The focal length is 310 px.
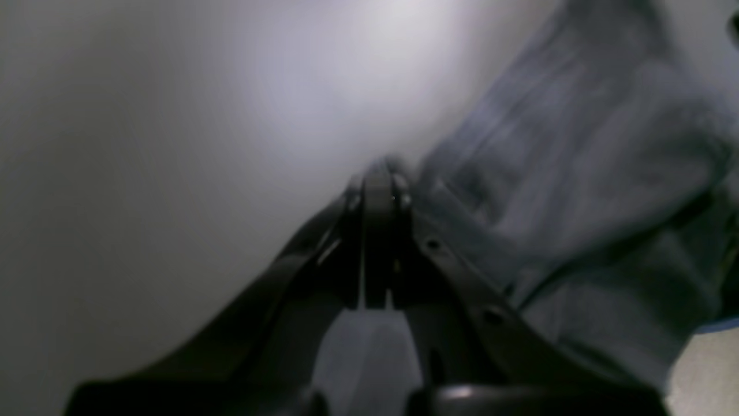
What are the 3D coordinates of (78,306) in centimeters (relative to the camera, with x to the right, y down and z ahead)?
(-15.5, 5.0, 16.1)

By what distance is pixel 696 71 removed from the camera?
8.64 inches

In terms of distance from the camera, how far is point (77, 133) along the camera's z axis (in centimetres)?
18.2

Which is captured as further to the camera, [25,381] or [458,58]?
[458,58]

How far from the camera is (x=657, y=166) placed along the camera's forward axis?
18.7cm

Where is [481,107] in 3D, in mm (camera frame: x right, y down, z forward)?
(69, -67, 203)

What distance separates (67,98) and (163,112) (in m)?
0.056

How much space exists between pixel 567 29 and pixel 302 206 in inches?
8.55

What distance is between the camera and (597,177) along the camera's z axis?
18.8 cm

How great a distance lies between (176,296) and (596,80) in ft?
0.959

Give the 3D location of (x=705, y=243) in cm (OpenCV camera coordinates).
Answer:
(19.4, 1.9, 18.1)

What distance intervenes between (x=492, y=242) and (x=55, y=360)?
0.232m

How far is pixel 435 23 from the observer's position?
0.230m

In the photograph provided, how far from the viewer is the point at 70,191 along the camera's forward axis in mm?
174

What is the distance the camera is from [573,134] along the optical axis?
0.649 feet

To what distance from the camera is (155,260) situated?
0.172 meters

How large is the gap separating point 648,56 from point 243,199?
28.7cm

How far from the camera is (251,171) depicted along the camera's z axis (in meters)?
0.190

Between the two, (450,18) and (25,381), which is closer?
(25,381)

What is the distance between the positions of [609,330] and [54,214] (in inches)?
12.24
